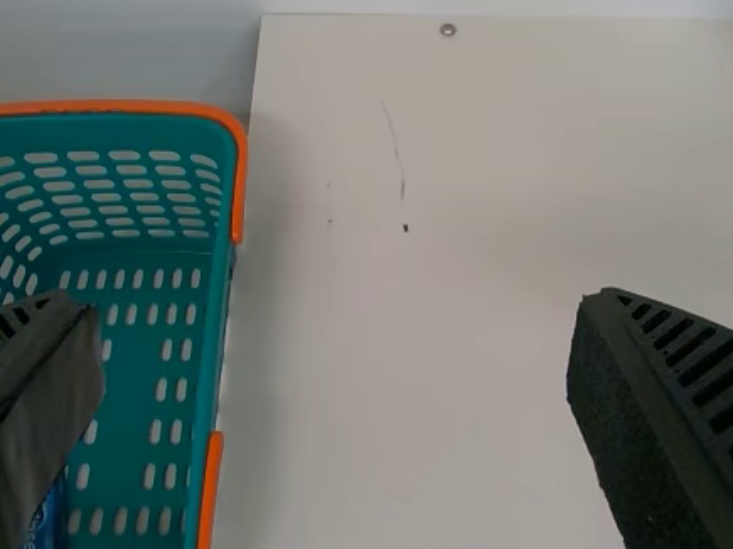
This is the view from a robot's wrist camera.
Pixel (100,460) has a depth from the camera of 572 millimeters.
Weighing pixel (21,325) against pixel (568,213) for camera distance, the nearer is pixel (21,325).
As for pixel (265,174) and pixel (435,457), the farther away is pixel (265,174).
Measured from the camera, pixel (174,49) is 633 millimeters away.
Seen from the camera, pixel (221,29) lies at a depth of 609 millimeters.
